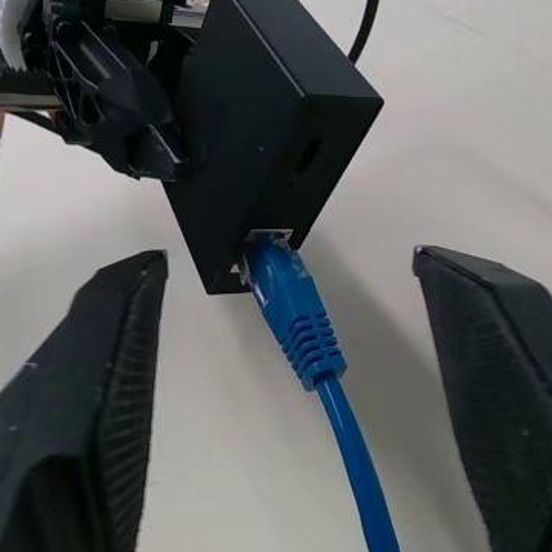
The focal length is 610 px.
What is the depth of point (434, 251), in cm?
10.2
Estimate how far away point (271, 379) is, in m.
0.251
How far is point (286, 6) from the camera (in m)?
0.135
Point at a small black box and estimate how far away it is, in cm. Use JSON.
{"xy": [277, 109], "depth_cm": 11.9}
